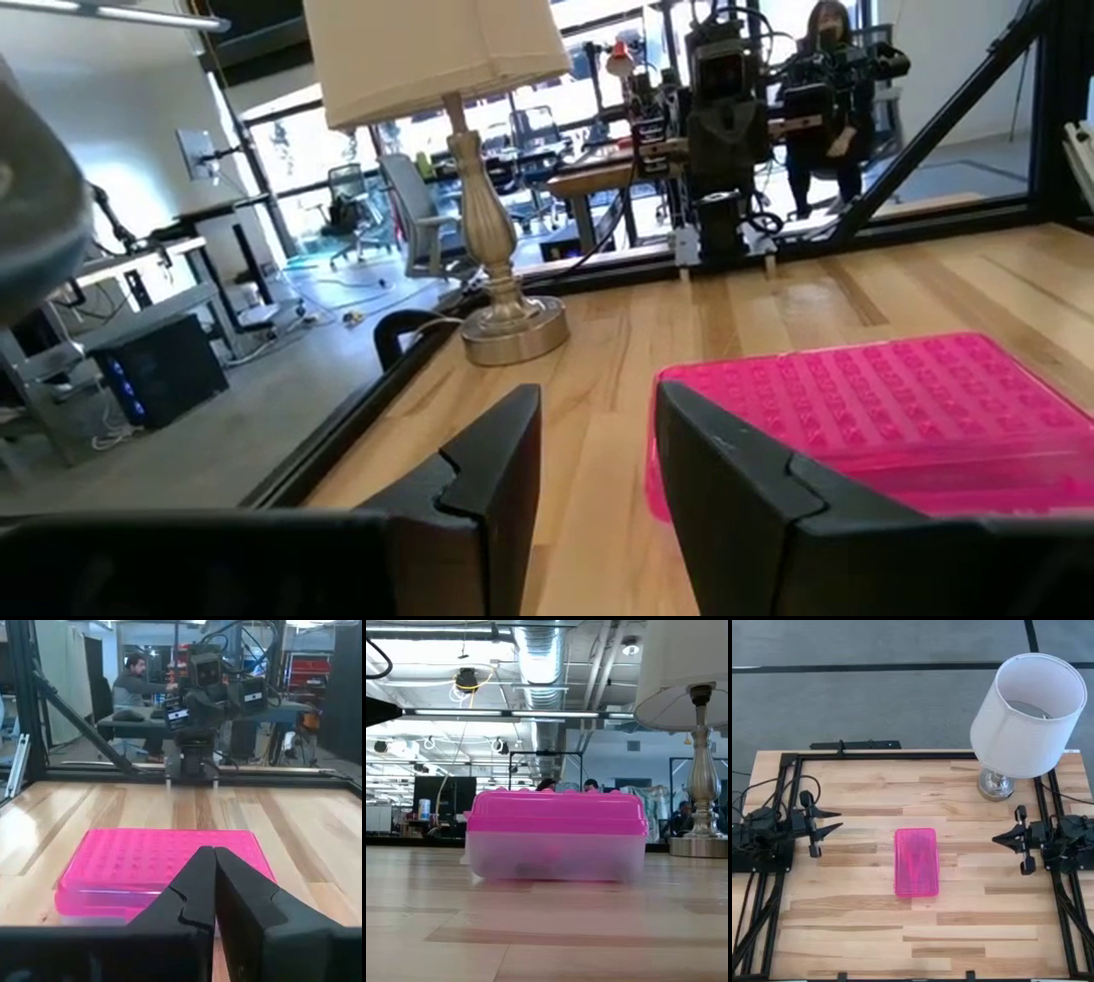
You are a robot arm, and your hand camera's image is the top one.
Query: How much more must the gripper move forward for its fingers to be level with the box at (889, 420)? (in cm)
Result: ~14.8cm.
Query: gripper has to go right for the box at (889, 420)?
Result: Yes.
